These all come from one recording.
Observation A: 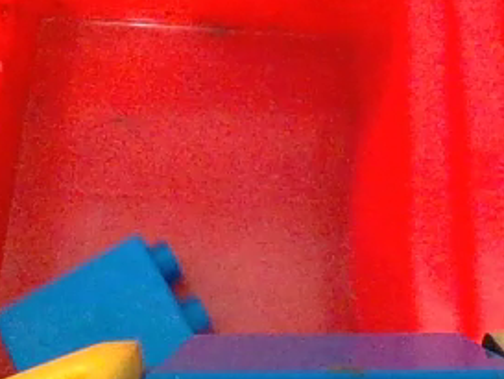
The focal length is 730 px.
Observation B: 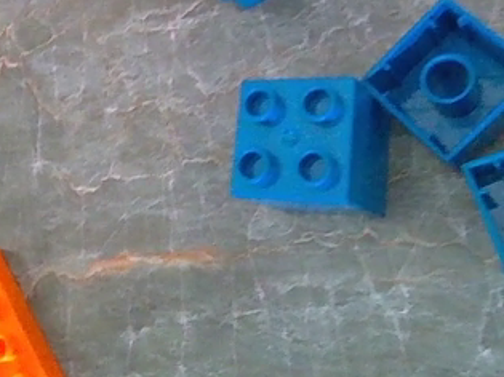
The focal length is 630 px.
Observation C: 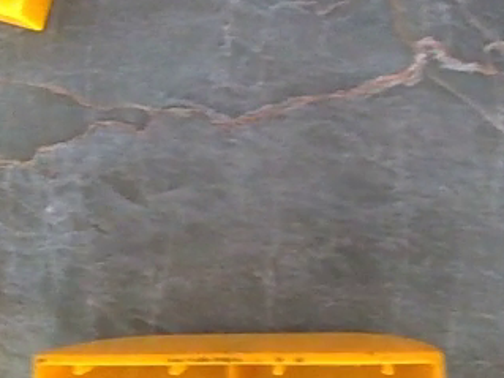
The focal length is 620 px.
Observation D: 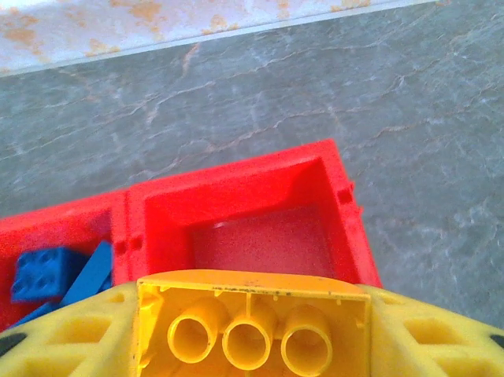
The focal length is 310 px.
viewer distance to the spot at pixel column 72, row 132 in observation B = 23.9 centimetres.
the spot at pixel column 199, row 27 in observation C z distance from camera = 12.2 centimetres.
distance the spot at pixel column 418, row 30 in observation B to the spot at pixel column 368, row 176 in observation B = 4.1 centimetres.
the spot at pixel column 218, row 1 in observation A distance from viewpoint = 21.5 centimetres.
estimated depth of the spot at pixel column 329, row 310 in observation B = 18.9 centimetres.
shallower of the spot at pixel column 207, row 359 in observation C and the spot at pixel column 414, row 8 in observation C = The spot at pixel column 207, row 359 in observation C.
